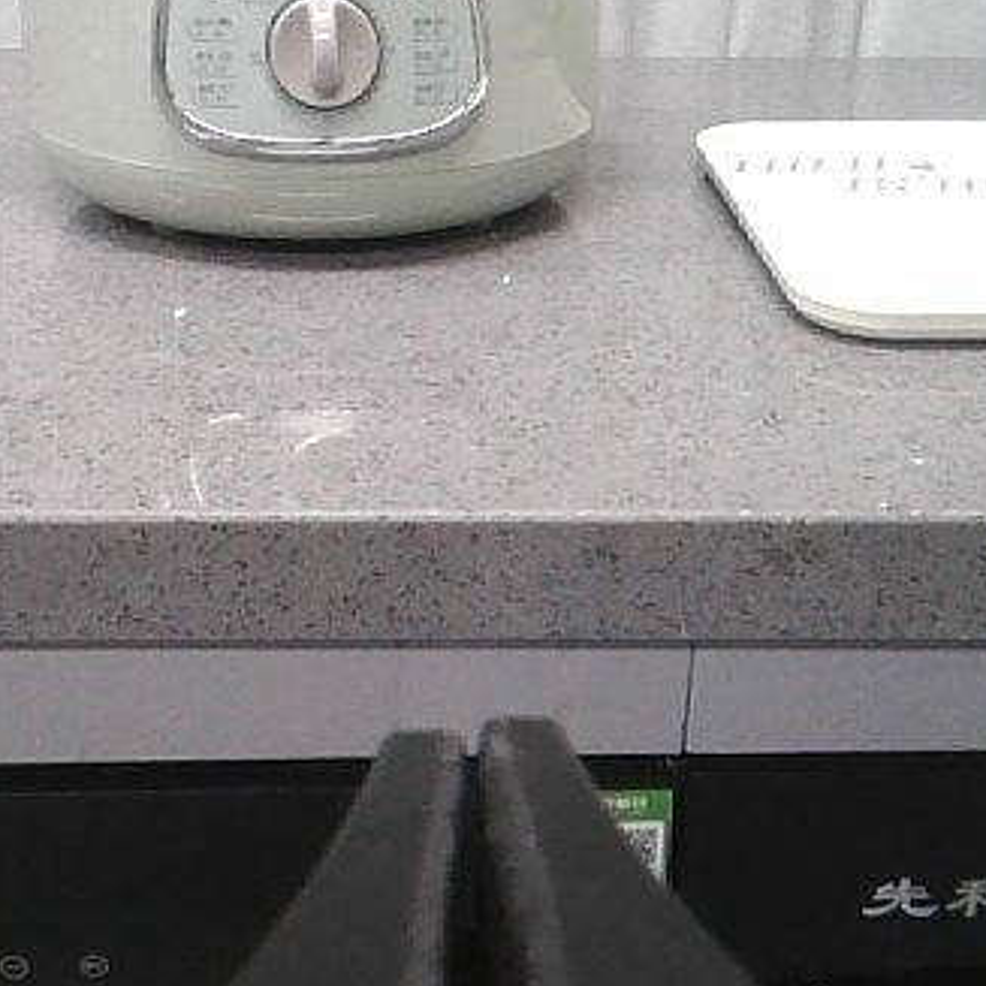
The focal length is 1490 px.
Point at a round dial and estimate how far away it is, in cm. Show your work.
Position in the image: (324, 43)
Edges: (269, 49), (378, 49)
Apparent span = 378 − 269 = 109 px
True span ≈ 3.8 cm
Distance = focal length × true span / apparent span = 1490 × 3.8 / 109 = 51.9 cm
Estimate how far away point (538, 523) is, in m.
0.40
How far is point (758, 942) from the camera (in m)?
0.48
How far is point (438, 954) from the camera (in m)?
0.08
